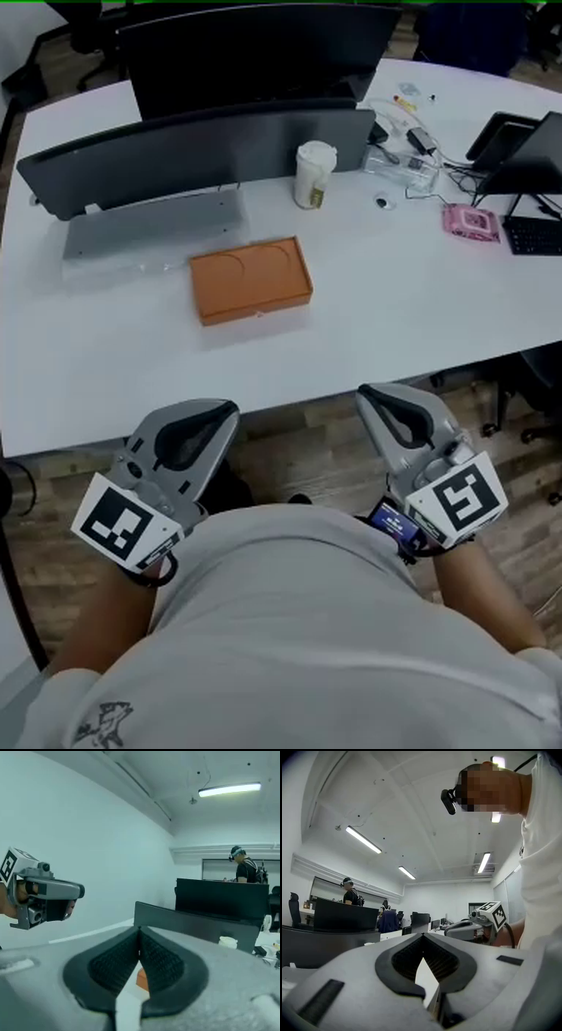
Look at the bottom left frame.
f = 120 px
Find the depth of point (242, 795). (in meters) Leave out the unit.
1.810

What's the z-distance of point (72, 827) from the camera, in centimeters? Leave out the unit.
119.2

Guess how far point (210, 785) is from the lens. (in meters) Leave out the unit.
1.804

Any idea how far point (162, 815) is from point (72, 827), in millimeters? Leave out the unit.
2975

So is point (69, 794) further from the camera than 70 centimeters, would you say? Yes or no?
yes

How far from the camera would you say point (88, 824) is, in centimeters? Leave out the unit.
134.3

